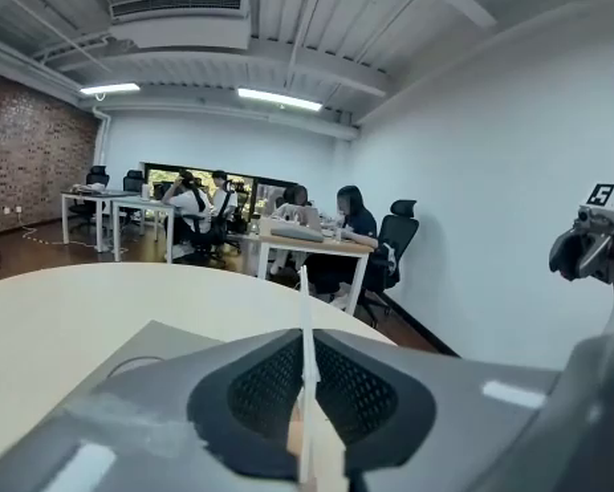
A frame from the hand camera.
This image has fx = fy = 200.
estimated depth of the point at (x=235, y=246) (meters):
3.25
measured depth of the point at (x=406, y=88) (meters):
1.69
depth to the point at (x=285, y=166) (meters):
3.58
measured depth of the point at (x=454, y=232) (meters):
1.39
